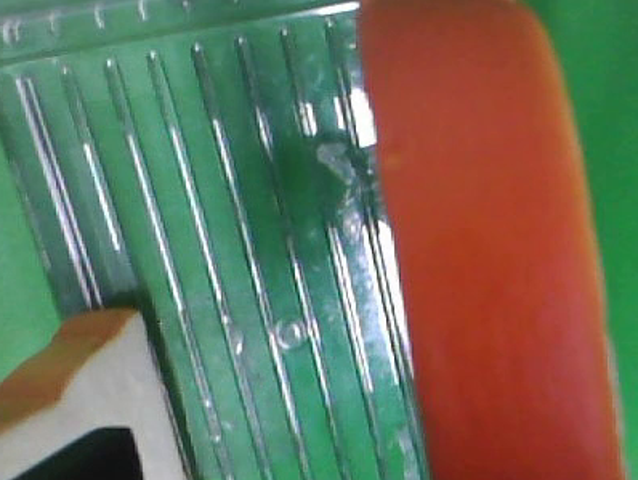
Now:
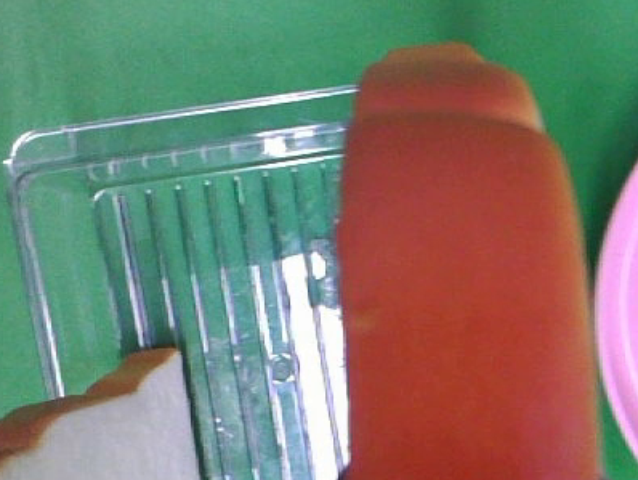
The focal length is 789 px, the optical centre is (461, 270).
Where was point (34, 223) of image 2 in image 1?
out of view
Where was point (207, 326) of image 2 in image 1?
[178, 274]
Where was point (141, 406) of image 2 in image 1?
[66, 417]
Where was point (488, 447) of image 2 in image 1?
moved
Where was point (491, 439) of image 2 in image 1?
moved
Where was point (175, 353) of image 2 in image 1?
[133, 317]
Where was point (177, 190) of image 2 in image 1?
[108, 66]
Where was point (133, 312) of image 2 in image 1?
[70, 252]
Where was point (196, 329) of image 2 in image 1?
[163, 278]
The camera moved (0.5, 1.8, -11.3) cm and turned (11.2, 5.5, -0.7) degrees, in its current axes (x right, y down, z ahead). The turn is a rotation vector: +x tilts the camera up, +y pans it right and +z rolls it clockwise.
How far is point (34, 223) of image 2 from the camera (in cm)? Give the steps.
In image 1: out of view, so can't triangulate
Estimated depth ≈ 30.1 cm
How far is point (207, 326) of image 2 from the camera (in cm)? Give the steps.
In image 1: (178, 274)
Lens distortion: small
Without the rotation = (178, 274) rotated by (-11.2, -5.5, 0.7) degrees = (81, 430)
Shift in x = 81 − 207 = -126 px
Pixels from centre = 81 − 461 = -380 px
Depth = (focal length × move right − pixels from centre × move ahead) / shift = (789 × 0.5 − (-380) × (-11.3)) / (-126) = (394.5 − 4294) / (-126) = -3899.5 / (-126) = 30.9 cm
